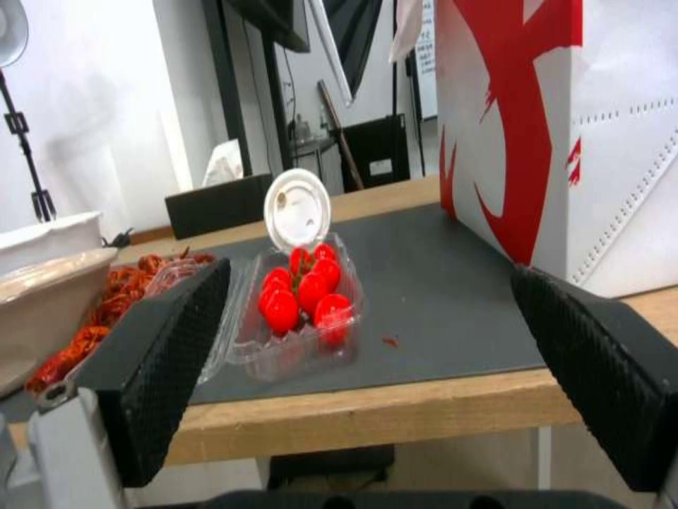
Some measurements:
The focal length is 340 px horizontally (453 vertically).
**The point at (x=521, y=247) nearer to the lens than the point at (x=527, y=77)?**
Nope

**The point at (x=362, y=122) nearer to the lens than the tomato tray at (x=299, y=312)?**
Nope

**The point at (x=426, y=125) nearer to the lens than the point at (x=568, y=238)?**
Nope

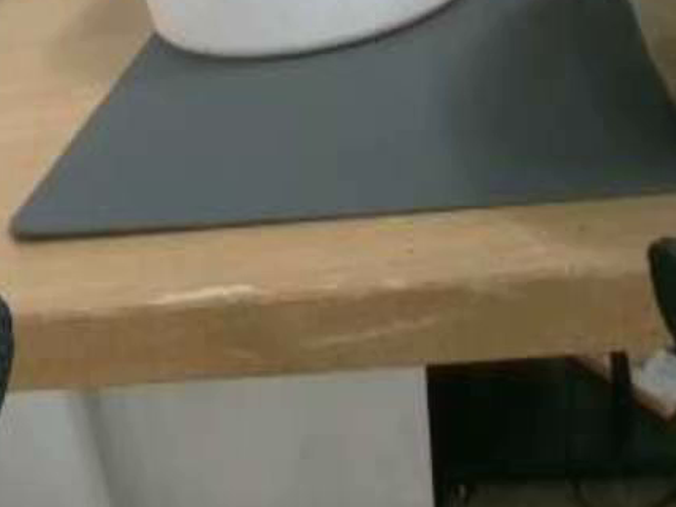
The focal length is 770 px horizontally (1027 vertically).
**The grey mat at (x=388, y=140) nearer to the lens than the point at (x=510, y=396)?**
Yep

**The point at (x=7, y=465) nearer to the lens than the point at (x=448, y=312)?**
Nope

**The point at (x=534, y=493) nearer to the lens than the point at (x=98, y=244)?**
Nope

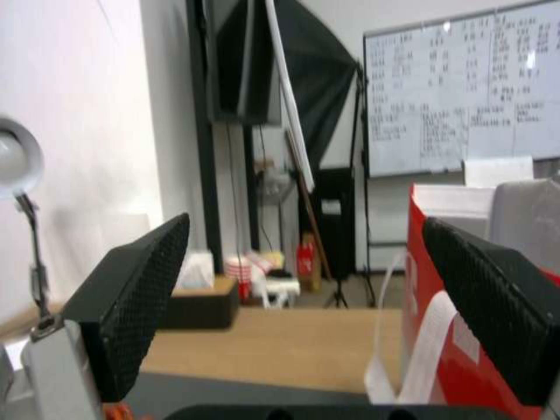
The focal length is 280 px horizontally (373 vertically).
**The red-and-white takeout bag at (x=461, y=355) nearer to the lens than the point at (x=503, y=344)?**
Nope

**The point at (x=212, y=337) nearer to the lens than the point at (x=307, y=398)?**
Nope

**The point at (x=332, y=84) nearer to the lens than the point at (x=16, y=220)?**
Nope

